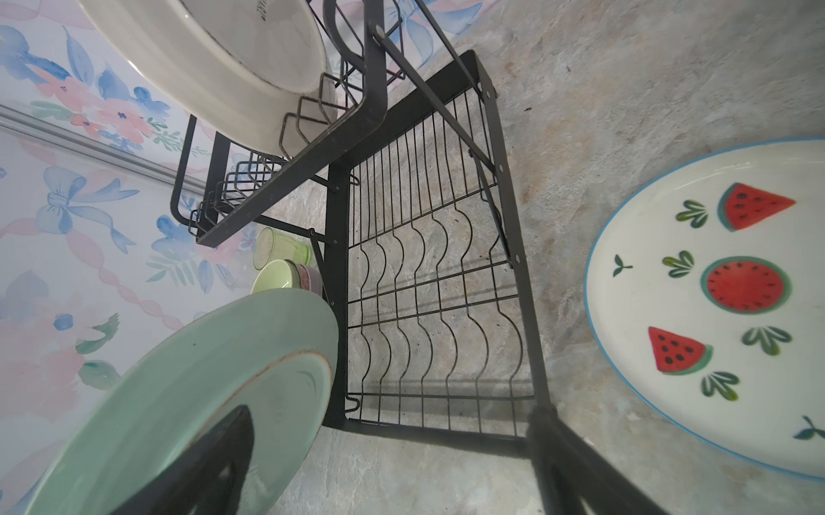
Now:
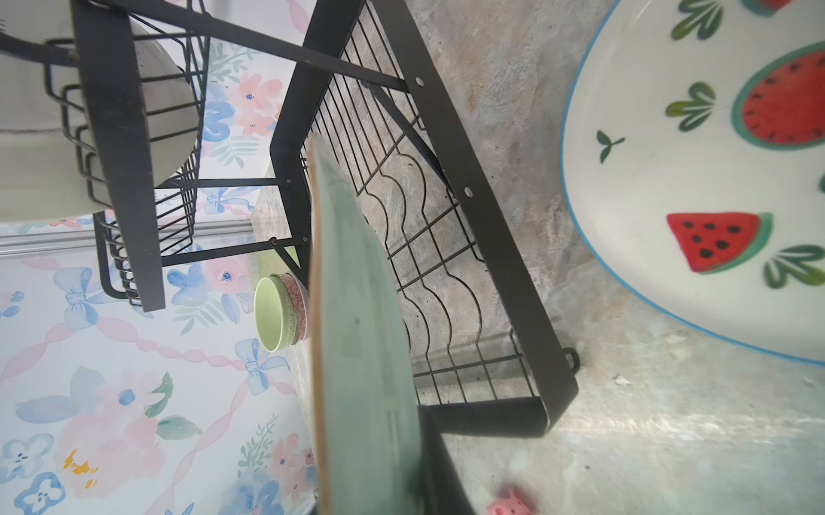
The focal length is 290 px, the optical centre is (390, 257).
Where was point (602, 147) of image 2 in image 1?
[616, 266]
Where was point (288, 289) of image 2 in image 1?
[300, 279]
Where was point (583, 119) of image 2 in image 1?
[609, 243]
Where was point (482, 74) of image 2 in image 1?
[540, 182]
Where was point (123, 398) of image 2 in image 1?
[59, 321]
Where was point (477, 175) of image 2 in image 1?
[521, 249]
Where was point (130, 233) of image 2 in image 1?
[285, 179]
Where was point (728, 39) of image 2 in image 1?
[708, 233]
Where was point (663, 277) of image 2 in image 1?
[638, 368]
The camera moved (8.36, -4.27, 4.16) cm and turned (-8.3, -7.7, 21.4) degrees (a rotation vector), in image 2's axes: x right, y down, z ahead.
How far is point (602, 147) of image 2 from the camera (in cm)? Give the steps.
Same point in image 1: (616, 266)
Lens distortion: small
With the camera's turn undone = (616, 266) rotated by (8.3, 7.7, -21.4) degrees = (671, 118)
Disparity in x = 671 − 602 = 69 px
Pixels from centre = 671 − 390 = 281 px
Depth = (focal length × move right − pixels from centre × move ahead) ÷ disparity = (290 × 8.36 − 281 × 4.16) ÷ 69 = (2424.4 − 1168.96) ÷ 69 = 1255.44 ÷ 69 = 18.2 cm
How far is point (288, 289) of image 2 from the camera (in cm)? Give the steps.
Same point in image 1: (300, 279)
Lens distortion: small
With the camera's turn undone = (300, 279) rotated by (8.3, 7.7, -21.4) degrees = (347, 261)
Disparity in x = 347 − 288 = 59 px
Pixels from centre = 347 − 390 = -43 px
Depth = (focal length × move right − pixels from centre × move ahead) ÷ disparity = (290 × 8.36 − (-43) × 4.16) ÷ 59 = (2424.4 − (-178.88)) ÷ 59 = 2603.28 ÷ 59 = 44.1 cm
